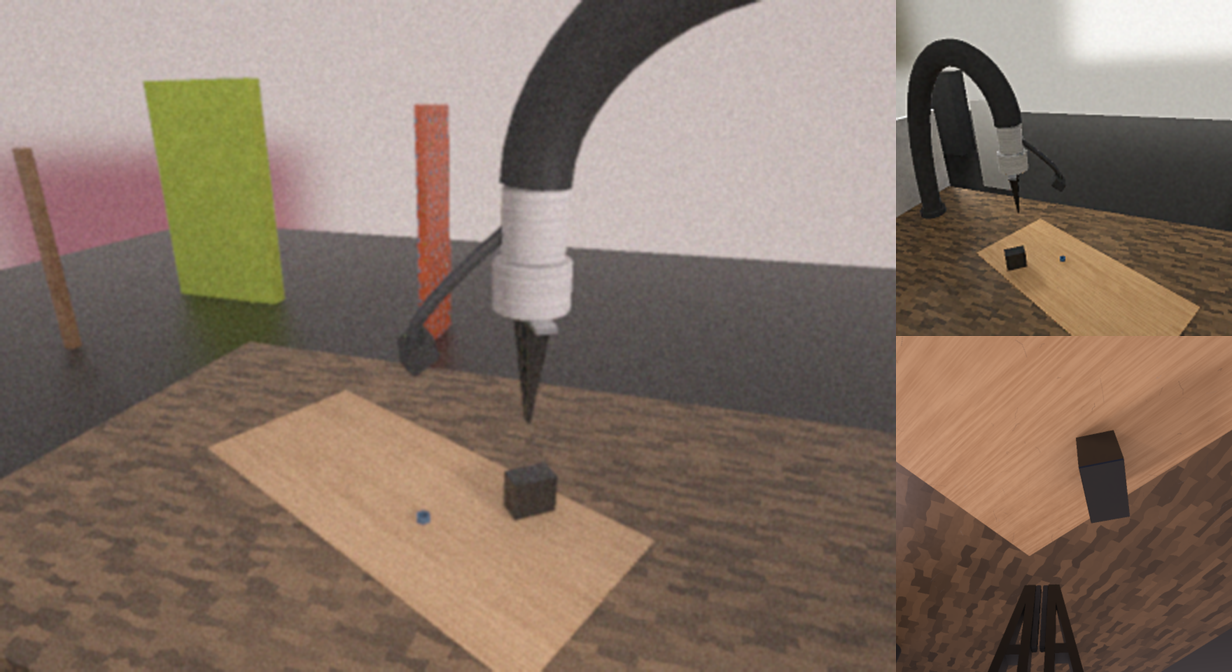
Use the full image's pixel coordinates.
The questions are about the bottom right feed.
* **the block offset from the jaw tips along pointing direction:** 9.6 centimetres
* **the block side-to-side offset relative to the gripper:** 3.9 centimetres right
